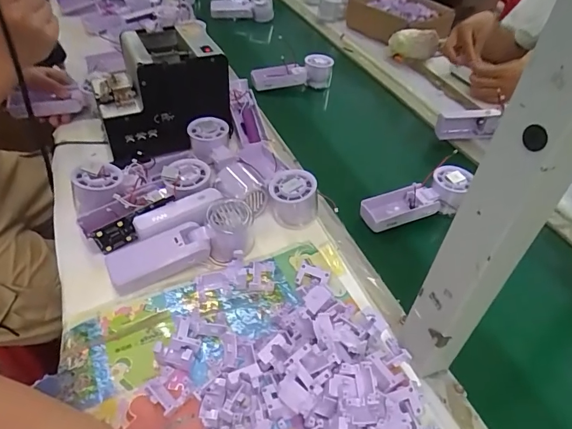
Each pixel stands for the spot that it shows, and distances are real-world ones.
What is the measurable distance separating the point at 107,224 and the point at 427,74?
787 millimetres

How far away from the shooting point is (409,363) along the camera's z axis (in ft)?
1.33

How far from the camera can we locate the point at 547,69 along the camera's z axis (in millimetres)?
227

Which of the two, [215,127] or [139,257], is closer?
[139,257]

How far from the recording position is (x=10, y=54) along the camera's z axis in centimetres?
52.6

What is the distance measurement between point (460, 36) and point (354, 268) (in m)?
0.59

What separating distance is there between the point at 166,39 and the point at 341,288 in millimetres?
498

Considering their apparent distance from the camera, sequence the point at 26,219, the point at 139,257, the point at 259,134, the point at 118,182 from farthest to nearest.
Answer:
the point at 26,219, the point at 259,134, the point at 118,182, the point at 139,257

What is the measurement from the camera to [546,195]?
260mm

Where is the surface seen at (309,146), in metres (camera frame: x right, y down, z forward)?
(0.053, -0.149, 0.926)

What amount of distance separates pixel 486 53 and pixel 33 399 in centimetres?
96.4

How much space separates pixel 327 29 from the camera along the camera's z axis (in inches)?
49.66

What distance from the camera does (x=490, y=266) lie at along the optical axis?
299mm

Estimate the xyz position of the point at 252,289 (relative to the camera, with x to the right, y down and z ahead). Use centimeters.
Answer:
(-3.7, 8.2, 46.3)

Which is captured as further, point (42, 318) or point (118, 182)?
point (42, 318)

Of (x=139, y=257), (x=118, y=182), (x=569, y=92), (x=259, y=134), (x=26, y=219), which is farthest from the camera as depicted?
(x=26, y=219)

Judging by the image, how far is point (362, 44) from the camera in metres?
1.14

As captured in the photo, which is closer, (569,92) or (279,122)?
(569,92)

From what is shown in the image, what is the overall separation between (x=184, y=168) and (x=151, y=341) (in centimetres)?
22.7

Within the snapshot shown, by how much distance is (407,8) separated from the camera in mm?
1130

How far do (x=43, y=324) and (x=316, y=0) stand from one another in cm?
121.0

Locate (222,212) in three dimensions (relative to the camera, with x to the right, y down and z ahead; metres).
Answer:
(-0.075, -0.002, 0.490)

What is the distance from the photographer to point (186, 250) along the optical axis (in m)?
0.47
